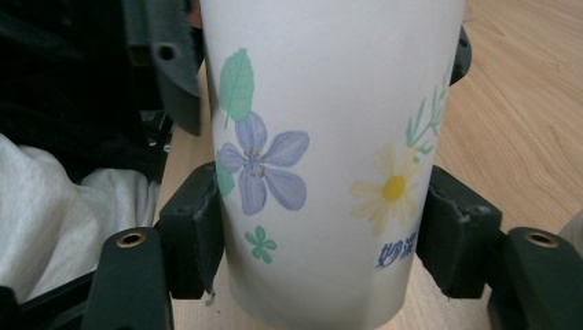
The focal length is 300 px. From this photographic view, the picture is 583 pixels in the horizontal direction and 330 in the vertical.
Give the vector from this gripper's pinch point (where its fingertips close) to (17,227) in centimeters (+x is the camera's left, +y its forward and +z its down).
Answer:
(17.5, 6.8, 3.2)

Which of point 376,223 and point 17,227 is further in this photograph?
point 17,227

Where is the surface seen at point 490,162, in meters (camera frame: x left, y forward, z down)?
(-0.160, 0.239, -0.001)

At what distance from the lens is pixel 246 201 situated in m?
0.069

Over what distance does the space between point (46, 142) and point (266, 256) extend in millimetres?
263

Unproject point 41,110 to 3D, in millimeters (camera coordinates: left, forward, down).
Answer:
(203, 242, -44)

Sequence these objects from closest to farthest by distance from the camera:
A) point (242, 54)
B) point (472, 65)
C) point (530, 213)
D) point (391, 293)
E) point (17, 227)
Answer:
point (242, 54) → point (391, 293) → point (17, 227) → point (530, 213) → point (472, 65)

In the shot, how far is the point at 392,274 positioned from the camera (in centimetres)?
7.5

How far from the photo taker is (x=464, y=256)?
6.8 cm

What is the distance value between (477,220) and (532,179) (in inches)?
8.27

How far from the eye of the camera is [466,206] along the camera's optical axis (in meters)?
0.069

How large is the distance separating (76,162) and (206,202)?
0.884 ft

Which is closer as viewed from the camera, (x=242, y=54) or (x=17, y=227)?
(x=242, y=54)

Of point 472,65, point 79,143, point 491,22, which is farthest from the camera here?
point 491,22

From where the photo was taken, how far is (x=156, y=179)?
31.0cm

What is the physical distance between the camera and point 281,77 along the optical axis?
5.6 cm

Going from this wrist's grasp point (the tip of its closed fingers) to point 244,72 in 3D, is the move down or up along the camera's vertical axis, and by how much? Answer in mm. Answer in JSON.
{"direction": "up", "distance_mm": 25}

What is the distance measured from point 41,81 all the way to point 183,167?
0.131 meters

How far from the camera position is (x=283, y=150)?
0.061 meters

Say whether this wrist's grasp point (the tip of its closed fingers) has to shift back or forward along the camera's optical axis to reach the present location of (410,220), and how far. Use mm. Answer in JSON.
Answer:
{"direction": "back", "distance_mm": 41}

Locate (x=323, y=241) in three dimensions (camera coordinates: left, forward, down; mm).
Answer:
(-7, 66, 17)

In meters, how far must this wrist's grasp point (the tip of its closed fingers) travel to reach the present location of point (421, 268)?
0.127

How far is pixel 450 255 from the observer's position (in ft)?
0.233

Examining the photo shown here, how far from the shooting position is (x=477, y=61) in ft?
1.077

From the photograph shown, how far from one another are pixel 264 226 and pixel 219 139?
23 millimetres

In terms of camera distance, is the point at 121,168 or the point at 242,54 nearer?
the point at 242,54

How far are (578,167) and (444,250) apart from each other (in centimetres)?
23.3
